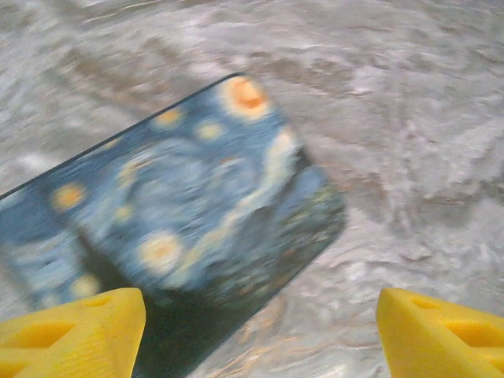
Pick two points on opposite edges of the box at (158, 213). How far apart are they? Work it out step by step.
Real size ≈ 12.7 cm
Opposite edges: (104, 141), (241, 325)
Size in the image = sqrt((241 - 104)^2 + (325 - 141)^2) = 229 px
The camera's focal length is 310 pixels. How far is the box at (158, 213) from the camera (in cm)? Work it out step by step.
Distance = focal length * real size / size in the image = 310 * 12.7 / 229 = 17.2 cm
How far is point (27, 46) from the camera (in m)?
0.238
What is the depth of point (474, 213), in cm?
34.9
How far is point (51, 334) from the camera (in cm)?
7.1
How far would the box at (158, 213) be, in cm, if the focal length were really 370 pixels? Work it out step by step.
Distance = focal length * real size / size in the image = 370 * 12.7 / 229 = 20.5 cm
